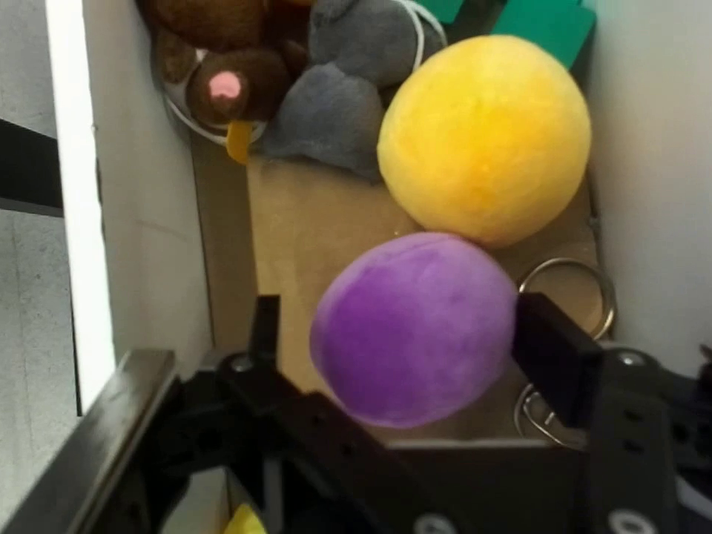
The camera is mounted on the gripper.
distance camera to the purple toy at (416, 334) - 151 mm
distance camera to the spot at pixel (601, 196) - 204 mm
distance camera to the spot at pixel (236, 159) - 199 mm
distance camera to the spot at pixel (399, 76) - 189 mm
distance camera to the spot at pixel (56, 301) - 706 mm
